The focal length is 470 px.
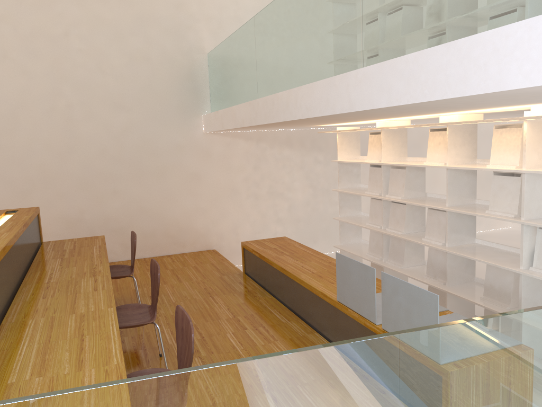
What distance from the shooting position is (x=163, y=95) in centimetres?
585

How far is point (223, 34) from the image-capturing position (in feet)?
19.8

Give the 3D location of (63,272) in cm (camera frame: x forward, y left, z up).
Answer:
(312, 138, -46)

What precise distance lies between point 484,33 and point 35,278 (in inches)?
112

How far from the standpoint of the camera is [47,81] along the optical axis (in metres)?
5.37

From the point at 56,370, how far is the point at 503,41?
2.00 metres

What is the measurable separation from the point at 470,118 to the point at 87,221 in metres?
4.39

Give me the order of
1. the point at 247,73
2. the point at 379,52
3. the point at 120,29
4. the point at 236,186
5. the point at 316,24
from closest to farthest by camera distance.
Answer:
the point at 379,52 < the point at 316,24 < the point at 247,73 < the point at 120,29 < the point at 236,186

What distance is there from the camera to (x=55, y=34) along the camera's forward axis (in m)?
5.35

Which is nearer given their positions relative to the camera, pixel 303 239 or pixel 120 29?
pixel 120 29

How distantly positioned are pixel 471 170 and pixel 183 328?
278 cm

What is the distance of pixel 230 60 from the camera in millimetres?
5077

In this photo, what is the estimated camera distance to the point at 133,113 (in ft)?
18.9

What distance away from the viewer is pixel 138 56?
570 centimetres

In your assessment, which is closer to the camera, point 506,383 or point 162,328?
point 506,383

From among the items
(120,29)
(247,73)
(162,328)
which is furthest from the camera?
(120,29)

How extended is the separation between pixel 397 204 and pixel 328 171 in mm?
2408

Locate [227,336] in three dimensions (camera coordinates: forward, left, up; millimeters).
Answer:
(3454, 321, -976)

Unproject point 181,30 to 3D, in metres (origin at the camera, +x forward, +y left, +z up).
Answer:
(5.84, 1.12, 2.15)

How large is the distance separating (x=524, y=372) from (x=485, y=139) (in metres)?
6.80

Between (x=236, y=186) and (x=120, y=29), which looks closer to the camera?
(x=120, y=29)

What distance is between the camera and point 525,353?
1.70 m

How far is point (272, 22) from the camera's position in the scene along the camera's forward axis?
3882mm
